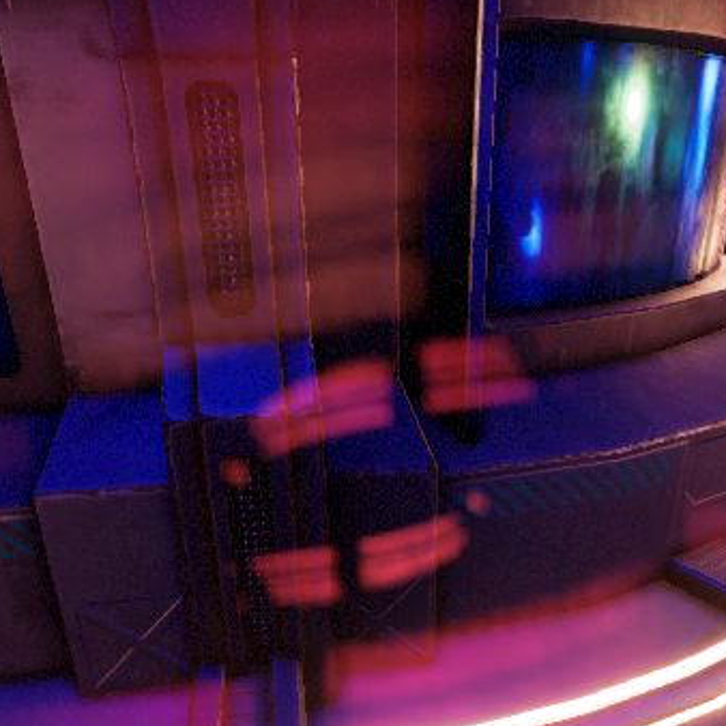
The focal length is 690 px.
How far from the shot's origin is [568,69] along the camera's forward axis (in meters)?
2.93

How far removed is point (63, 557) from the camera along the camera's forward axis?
6.62 feet

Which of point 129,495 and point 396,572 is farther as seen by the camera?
point 396,572

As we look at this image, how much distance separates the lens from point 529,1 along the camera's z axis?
254cm

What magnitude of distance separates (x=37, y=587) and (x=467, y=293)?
170cm

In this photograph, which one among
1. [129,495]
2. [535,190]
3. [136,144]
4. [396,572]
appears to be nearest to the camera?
[136,144]

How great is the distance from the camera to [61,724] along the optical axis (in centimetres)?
203

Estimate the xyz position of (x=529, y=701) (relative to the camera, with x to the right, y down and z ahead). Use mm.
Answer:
(544, 1105, 2070)

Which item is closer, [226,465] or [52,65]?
[226,465]

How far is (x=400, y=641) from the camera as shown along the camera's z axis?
223cm

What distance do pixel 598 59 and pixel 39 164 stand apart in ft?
6.96

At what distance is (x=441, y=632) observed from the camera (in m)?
2.41

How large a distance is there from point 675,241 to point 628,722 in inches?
92.9

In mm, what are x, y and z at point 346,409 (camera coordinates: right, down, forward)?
(-55, 175, 2374)

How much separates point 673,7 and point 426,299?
1.41m

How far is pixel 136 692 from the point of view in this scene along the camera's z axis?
2.16 meters

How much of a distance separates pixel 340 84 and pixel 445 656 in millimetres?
1920

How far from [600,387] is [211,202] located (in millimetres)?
1742

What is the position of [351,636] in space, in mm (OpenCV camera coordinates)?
(-40, 933, 2202)

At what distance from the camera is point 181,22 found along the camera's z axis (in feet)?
5.50

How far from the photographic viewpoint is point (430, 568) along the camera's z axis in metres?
2.17

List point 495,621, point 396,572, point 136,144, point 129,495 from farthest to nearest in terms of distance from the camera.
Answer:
point 495,621 > point 396,572 > point 129,495 > point 136,144

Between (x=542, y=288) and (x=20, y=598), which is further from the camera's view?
(x=542, y=288)
